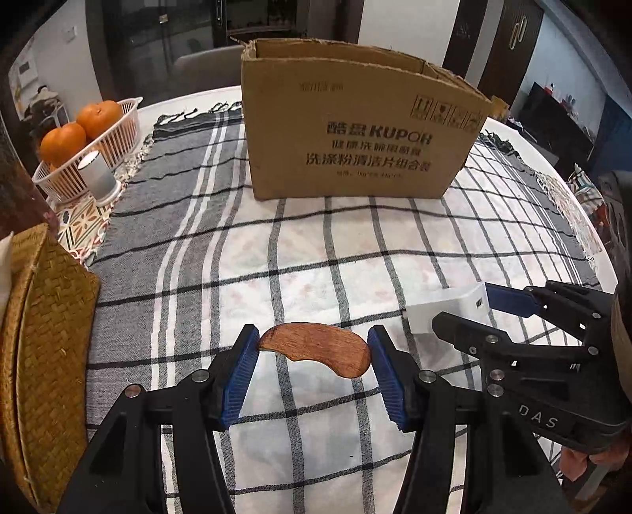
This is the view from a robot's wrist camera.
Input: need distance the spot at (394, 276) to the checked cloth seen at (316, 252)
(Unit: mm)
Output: 76
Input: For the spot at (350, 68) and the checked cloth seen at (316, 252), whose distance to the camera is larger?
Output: checked cloth seen at (316, 252)
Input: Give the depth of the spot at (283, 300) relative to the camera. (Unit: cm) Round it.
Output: 20
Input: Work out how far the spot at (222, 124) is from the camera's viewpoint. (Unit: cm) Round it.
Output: 34
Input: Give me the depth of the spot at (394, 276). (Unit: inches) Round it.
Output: 8
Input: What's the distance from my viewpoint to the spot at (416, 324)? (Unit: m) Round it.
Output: 0.17
